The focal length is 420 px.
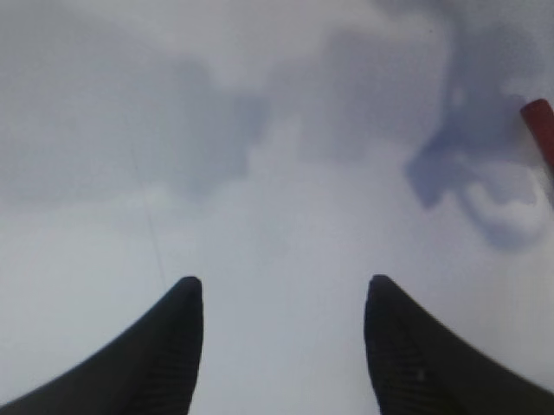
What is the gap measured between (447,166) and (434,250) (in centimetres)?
4.5

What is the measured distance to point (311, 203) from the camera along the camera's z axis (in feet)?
0.70

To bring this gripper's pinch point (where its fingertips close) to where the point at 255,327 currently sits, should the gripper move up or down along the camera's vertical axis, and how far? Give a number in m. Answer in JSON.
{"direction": "down", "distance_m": 0.038}

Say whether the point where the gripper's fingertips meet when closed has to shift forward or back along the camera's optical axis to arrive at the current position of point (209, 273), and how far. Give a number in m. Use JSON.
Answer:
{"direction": "forward", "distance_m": 0.093}

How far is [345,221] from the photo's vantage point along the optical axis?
0.711 feet

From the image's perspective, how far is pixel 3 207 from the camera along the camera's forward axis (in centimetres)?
19.6

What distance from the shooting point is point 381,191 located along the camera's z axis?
0.708ft

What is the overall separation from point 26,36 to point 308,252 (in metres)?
0.16

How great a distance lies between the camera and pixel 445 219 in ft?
0.73

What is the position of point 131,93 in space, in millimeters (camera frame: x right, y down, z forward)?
(-66, -45, 193)

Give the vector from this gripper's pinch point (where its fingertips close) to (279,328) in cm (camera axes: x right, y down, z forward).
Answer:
(-0.1, 3.9, 10.3)

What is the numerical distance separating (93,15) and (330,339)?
0.19 m

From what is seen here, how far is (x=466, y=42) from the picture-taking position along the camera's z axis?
20.6 centimetres

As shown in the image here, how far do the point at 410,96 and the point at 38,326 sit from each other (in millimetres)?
212

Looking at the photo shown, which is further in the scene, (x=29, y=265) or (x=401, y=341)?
(x=29, y=265)

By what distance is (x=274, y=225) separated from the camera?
0.21 meters

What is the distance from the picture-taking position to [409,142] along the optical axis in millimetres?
213

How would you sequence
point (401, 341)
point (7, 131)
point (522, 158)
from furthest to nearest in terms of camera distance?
point (522, 158) > point (7, 131) > point (401, 341)

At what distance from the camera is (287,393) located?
23.1 cm

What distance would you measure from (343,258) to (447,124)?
0.09 metres

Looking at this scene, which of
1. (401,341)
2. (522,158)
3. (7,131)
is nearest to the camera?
(401,341)

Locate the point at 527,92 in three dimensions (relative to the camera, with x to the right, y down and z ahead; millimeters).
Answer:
(125, -50, 215)

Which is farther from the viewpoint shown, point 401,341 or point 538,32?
point 538,32

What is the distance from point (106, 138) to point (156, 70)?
0.04 meters

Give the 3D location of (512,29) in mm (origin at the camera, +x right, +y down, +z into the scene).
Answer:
(114, -79, 208)

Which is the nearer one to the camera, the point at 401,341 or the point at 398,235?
the point at 401,341

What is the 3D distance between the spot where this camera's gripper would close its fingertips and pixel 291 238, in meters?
0.10
